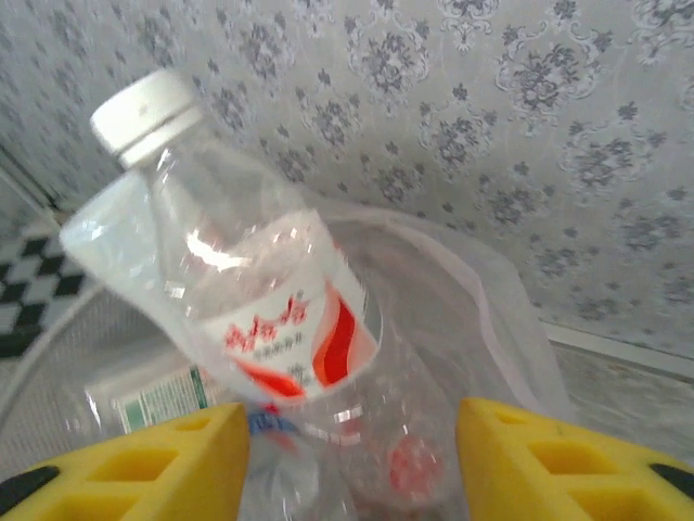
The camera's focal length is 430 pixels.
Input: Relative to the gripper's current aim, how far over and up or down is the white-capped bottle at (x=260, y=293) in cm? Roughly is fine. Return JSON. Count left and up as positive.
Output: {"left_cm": 3, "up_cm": 0}
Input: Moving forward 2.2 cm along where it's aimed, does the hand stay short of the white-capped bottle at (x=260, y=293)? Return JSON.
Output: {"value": true}
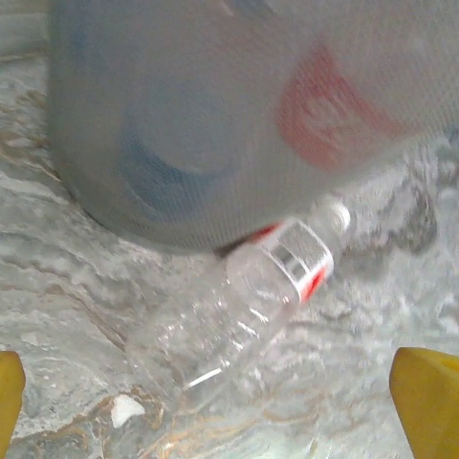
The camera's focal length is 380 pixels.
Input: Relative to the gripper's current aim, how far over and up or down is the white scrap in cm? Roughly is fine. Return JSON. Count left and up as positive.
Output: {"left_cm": 5, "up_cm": -14}
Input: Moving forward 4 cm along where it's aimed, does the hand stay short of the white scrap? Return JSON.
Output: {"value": true}
